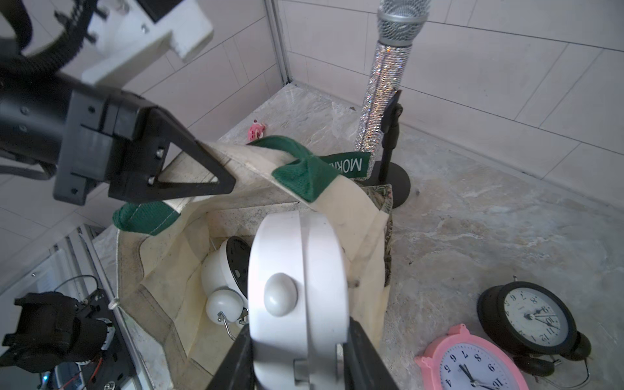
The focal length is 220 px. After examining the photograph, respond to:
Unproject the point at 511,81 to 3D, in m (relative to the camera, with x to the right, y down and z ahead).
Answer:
(0.361, -0.199, 0.379)

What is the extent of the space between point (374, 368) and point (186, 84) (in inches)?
27.74

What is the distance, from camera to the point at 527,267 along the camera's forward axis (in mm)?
353

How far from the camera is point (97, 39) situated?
130 mm

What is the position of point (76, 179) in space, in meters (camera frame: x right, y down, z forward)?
(-0.140, -0.014, 0.134)

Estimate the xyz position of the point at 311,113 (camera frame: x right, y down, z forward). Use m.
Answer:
(0.022, -0.250, 0.648)

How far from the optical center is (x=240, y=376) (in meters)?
0.070

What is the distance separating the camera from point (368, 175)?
33.6 centimetres

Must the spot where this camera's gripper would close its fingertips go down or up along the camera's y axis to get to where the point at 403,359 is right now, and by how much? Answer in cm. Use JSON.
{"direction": "down", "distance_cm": 16.1}

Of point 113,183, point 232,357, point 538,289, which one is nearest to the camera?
point 232,357

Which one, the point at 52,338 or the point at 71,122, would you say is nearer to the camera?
the point at 71,122

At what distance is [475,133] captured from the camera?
471mm

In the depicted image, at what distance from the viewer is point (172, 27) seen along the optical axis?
13.9cm

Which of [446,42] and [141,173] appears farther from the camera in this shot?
[446,42]

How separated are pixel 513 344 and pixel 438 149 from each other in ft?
1.188

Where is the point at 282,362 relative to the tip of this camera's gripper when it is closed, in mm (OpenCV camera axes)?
(-9, 4, -14)

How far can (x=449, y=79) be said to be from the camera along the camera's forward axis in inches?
17.44

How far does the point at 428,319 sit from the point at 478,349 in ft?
0.211

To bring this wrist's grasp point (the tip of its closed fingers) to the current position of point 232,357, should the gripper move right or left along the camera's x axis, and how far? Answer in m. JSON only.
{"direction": "left", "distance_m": 0.024}

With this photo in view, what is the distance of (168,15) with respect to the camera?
13.7 cm

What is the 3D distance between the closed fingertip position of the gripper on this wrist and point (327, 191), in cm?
12.6

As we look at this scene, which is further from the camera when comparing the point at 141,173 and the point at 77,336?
the point at 77,336

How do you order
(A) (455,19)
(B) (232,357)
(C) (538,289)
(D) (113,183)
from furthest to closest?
(A) (455,19) → (C) (538,289) → (D) (113,183) → (B) (232,357)

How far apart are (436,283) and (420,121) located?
37.1 centimetres

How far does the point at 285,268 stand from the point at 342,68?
2.142ft

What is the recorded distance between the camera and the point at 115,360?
37.4cm

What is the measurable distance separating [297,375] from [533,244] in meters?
0.484
